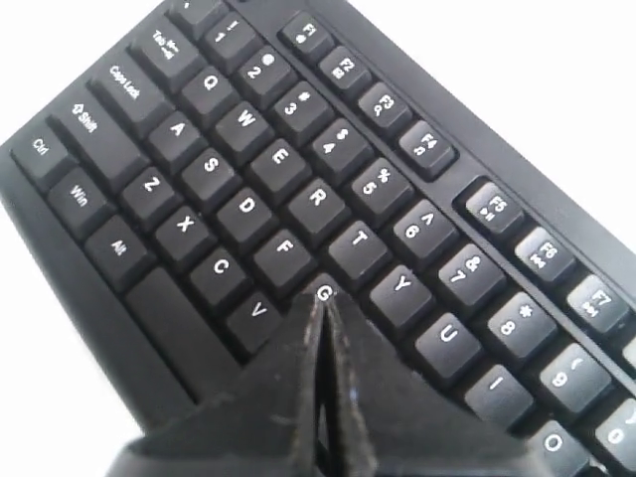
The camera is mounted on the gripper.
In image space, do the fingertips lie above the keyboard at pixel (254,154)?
no
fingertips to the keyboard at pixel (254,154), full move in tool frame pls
left: 2.2 centimetres, up: 3.6 centimetres, forward: 6.1 centimetres
